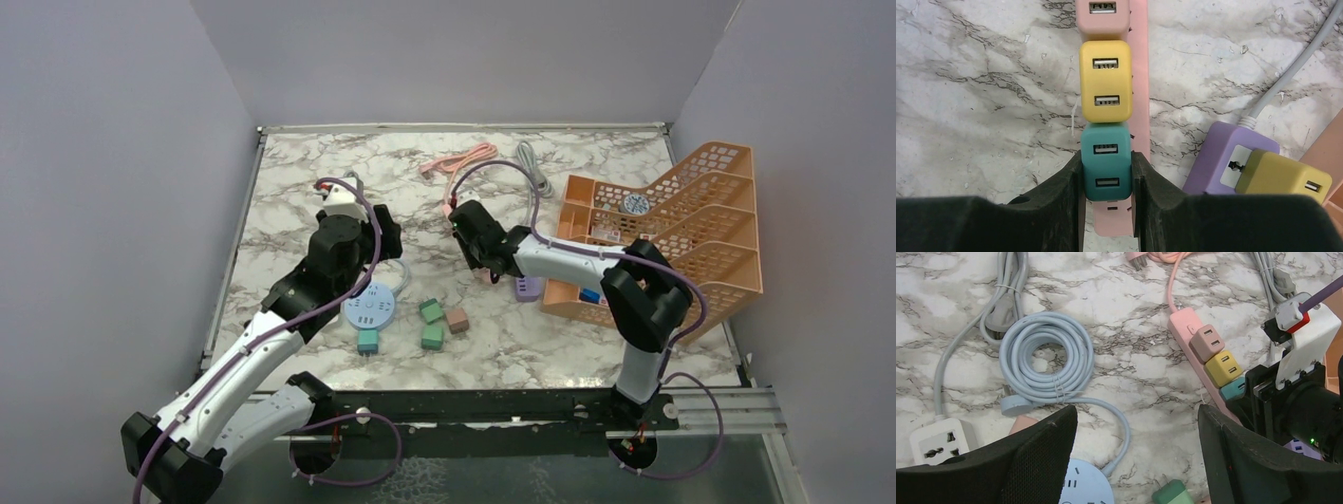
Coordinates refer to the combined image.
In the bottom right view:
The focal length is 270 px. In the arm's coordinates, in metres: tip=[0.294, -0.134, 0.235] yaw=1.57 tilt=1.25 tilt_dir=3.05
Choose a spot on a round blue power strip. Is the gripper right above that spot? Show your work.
Round blue power strip: at (1081, 502)
Where the gripper would land: (1099, 449)
Error right in the picture ≈ -0.019 m
Error up in the picture ≈ -0.060 m
Picture right, in the arm's axes = (cos(yaw), sin(yaw)) = (cos(1.57), sin(1.57)) = (0.001, 1.000)
Picture up, in the arm's axes = (-sin(yaw), cos(yaw)) = (-1.000, 0.001)
Move = error right × picture right + error up × picture up = -0.019 × (0.001, 1.000) + (-0.060) × (-1.000, 0.001) = (0.060, -0.019) m
New position = tip + move = (0.294, -0.134) + (0.060, -0.019) = (0.354, -0.153) m
Length of the move = √(0.060² + (-0.019)²) = 0.063 m
Lined up (within 0.02 m)? 0.063 ≥ 0.02, so no
